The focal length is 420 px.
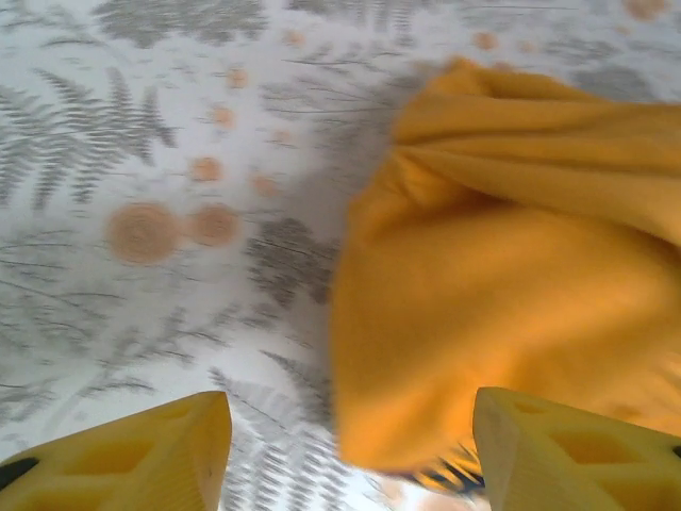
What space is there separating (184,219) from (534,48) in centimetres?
36.4

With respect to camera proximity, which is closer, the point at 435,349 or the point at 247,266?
the point at 435,349

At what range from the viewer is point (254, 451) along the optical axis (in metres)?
0.225

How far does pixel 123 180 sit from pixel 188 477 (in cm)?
22.7

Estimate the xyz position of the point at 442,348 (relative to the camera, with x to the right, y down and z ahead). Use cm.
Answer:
(4.0, 3.7, 16.7)

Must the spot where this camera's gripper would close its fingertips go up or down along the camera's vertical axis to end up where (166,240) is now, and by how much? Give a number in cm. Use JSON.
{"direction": "up", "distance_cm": 4.4}

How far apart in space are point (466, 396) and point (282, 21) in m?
0.305

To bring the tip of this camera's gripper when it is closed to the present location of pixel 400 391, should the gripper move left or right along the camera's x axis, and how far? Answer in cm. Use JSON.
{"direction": "right", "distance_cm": 2.2}

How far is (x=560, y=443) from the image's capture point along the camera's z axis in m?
0.070

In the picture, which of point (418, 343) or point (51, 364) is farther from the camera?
point (51, 364)

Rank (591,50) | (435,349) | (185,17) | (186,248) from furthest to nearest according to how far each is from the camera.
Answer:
(591,50) → (185,17) → (186,248) → (435,349)

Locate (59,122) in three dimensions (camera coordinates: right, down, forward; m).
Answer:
(-0.176, -0.082, 0.253)

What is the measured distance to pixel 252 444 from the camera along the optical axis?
0.226 metres

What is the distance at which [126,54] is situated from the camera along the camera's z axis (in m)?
0.280

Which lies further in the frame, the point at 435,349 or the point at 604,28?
the point at 604,28

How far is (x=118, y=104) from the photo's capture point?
0.878ft

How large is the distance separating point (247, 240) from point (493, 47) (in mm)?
297

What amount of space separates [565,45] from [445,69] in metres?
0.156

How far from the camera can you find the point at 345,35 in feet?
1.109

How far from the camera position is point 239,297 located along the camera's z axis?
250 mm

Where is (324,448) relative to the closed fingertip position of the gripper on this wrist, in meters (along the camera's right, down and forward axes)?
(-0.013, 0.075, 0.141)

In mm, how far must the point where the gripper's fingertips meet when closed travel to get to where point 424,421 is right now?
100

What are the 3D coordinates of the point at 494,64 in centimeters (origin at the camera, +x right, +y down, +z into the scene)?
(13.7, -17.5, 37.5)

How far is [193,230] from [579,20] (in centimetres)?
44.9

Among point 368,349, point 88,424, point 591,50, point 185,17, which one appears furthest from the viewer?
point 591,50

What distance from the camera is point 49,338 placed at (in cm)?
21.7

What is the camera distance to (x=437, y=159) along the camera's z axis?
0.200m
